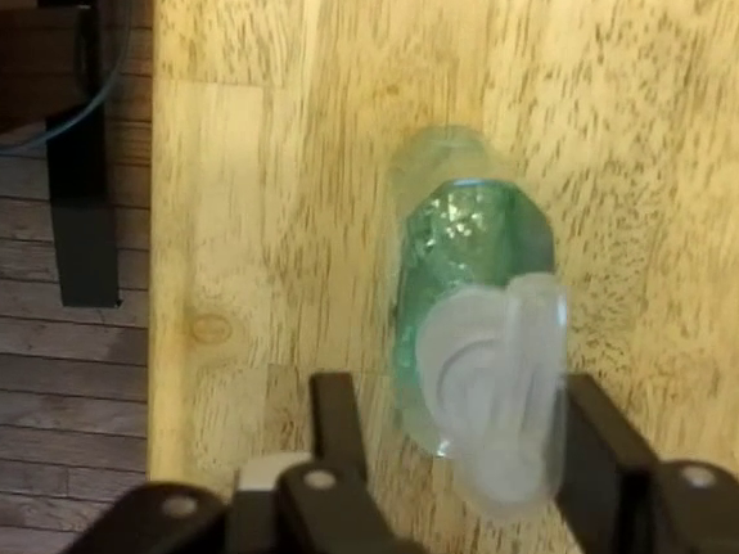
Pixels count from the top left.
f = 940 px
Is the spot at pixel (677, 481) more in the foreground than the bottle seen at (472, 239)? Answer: Yes
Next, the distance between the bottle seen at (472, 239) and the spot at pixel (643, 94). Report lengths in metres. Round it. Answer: 0.13 m
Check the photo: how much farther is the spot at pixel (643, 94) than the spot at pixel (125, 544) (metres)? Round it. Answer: 0.21 m
